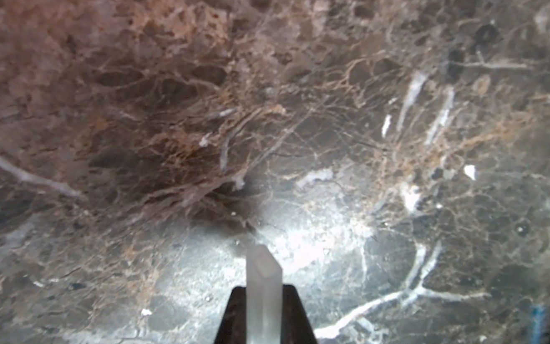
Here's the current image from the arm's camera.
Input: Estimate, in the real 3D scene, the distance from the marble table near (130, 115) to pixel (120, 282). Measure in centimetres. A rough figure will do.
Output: About 6 cm.
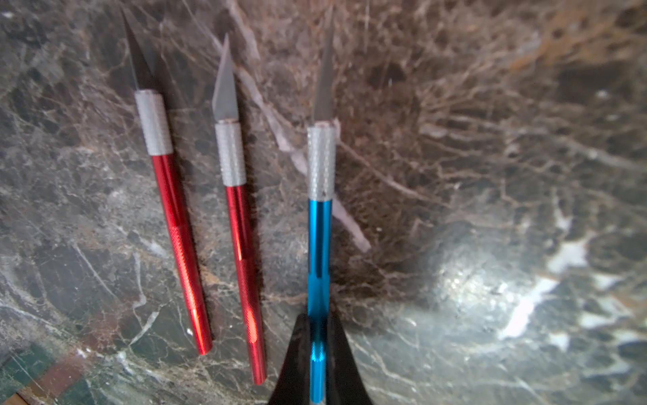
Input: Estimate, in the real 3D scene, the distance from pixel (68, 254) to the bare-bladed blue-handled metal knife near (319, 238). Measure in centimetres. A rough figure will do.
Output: About 16 cm.
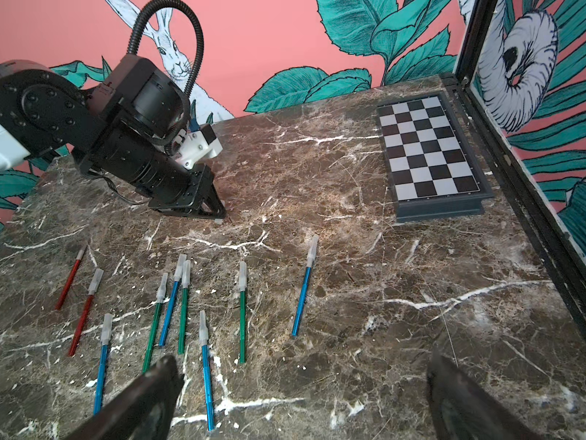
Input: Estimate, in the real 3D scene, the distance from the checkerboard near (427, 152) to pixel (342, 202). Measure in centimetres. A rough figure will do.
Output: About 16 cm.
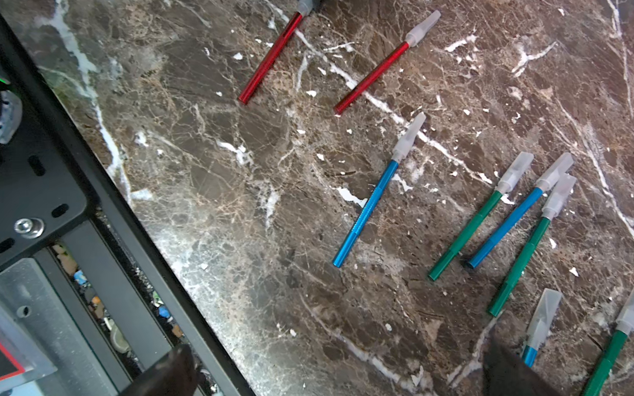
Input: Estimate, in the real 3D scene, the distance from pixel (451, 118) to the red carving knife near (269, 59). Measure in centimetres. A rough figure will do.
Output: About 17 cm.
